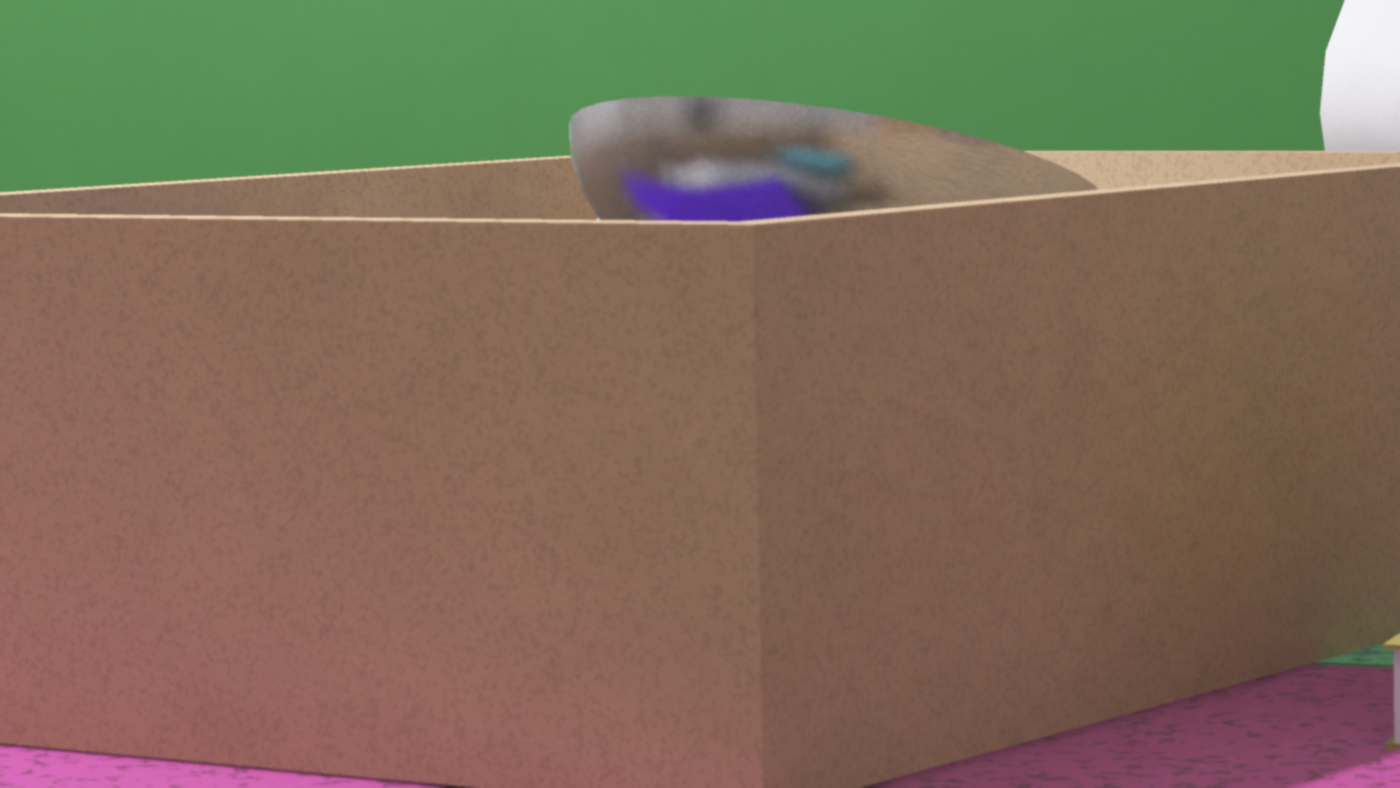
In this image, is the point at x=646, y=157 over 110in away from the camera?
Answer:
No.
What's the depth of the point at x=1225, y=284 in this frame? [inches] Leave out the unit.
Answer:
44.8
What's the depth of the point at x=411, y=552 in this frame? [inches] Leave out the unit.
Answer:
40.3
